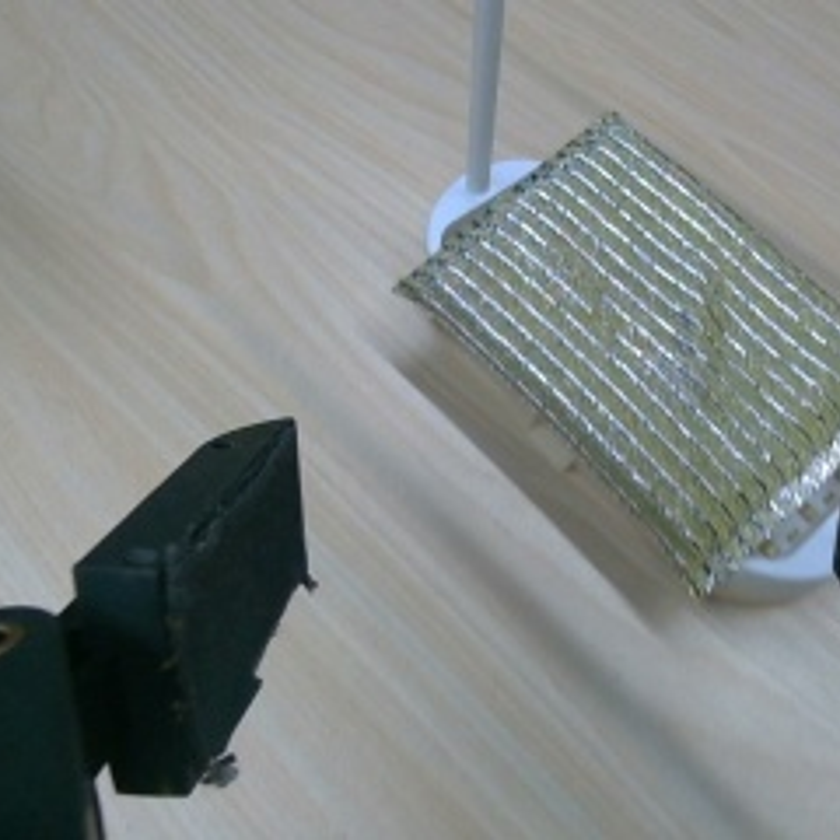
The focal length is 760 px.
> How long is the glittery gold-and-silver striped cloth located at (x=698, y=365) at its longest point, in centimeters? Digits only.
13.4
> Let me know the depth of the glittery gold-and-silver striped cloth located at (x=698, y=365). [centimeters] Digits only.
21.4
